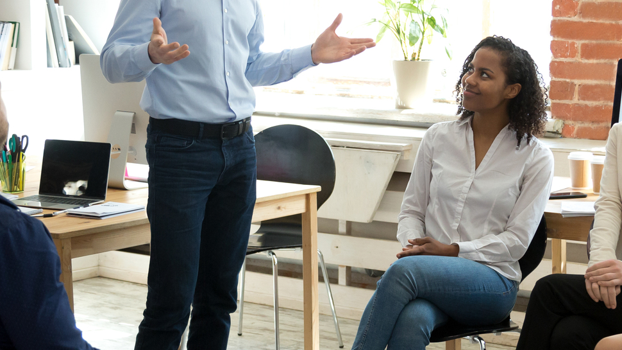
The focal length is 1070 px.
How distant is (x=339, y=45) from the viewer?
2.91 meters

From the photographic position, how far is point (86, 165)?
3.23m

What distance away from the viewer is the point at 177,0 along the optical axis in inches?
108

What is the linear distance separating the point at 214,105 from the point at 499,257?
853 mm

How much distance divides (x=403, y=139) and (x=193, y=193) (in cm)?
165

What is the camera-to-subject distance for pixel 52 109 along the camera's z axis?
4870 millimetres

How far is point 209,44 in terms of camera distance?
9.12 feet

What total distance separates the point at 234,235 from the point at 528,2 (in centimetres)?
198

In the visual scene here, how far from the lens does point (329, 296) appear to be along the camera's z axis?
4.10 meters

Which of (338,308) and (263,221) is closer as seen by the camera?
(263,221)

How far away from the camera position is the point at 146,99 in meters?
2.80

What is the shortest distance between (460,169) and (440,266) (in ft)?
1.13

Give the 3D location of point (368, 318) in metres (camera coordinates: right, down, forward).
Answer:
(0.15, 0.36, 2.72)

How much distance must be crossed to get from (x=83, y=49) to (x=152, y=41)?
8.41ft

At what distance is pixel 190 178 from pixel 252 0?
55cm

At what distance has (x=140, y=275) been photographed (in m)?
5.04

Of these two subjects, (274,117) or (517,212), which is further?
(274,117)

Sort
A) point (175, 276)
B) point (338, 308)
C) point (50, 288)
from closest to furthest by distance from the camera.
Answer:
point (50, 288)
point (175, 276)
point (338, 308)

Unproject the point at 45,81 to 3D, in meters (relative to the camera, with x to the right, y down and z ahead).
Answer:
(-1.15, -0.41, 4.80)

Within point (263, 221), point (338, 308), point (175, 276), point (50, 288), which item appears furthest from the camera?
point (338, 308)

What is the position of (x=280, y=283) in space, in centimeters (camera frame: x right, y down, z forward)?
(-13, 47, 473)

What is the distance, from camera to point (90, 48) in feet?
16.4

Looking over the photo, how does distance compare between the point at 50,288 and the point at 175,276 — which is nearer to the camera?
the point at 50,288
